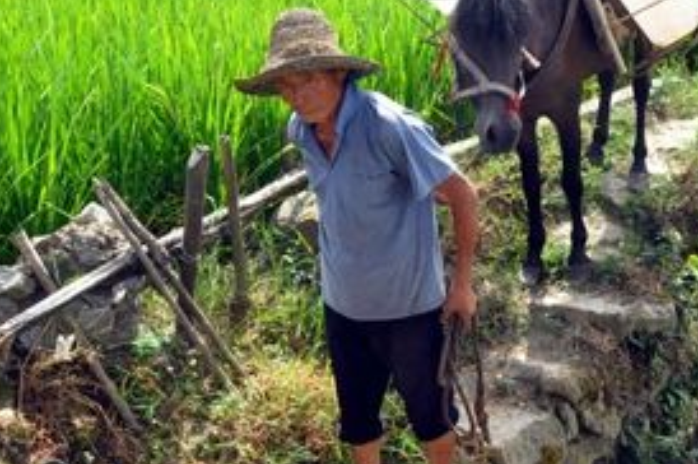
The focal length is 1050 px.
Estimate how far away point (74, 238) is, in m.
3.096
